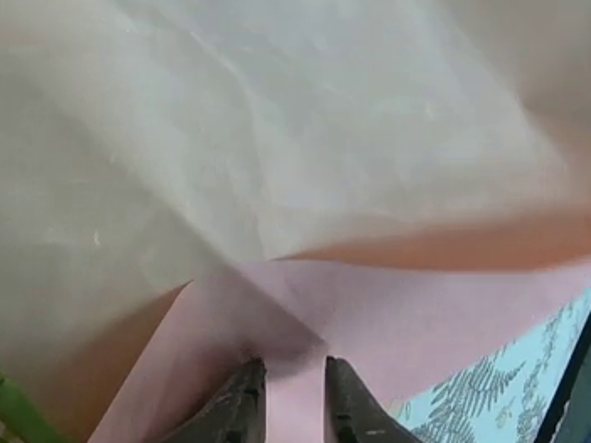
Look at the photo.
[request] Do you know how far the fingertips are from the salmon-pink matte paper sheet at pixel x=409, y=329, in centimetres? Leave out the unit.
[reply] 6.2
